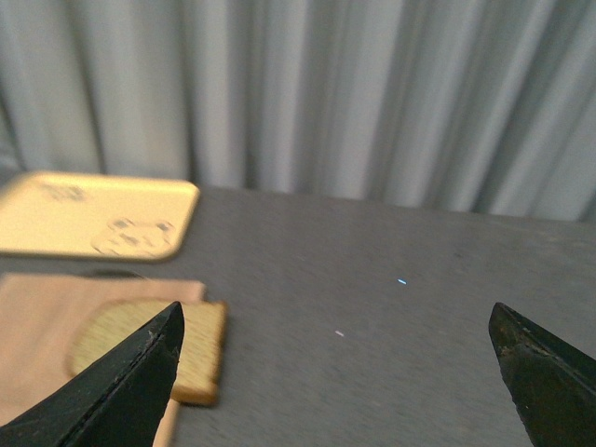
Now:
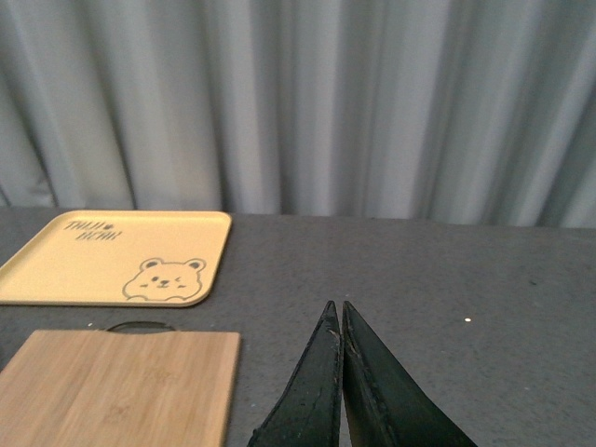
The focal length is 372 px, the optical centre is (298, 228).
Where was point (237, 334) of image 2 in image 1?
[201, 283]
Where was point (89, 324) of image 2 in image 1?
[63, 272]
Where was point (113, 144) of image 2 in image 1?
[86, 111]
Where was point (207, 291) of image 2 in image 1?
[174, 249]
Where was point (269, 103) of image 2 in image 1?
[239, 84]
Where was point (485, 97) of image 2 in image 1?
[429, 94]
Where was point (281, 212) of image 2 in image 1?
[246, 186]
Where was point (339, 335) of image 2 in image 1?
on the gripper
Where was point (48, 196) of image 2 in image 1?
[15, 157]
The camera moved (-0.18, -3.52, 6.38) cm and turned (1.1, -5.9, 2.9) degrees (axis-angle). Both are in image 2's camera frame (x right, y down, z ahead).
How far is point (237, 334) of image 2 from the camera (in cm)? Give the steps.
Match in image 1: (201, 283)
Lens distortion: small
Without the rotation = (201, 283) rotated by (-1.1, 5.9, -2.9) degrees = (244, 293)
Shift in y = 293 - 334 = -41 px
Pixels from centre = 293 - 228 = 65 px
Depth = (focal length × move down - pixels from centre × move ahead) / shift = (372 × (-3.52) - 65 × 6.38) / (-41) = (-1309.44 - 414.7) / (-41) = -1724.14 / (-41) = 42.1 cm
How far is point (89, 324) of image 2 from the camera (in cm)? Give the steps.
Match in image 1: (63, 272)
Lens distortion: small
Without the rotation = (63, 272) rotated by (-1.1, 5.9, -2.9) degrees = (115, 287)
Shift in y = 287 - 324 = -37 px
Pixels from centre = 287 - 228 = 59 px
Depth = (focal length × move down - pixels from centre × move ahead) / shift = (372 × (-3.52) - 59 × 6.38) / (-37) = (-1309.44 - 376.42) / (-37) = -1685.86 / (-37) = 45.6 cm
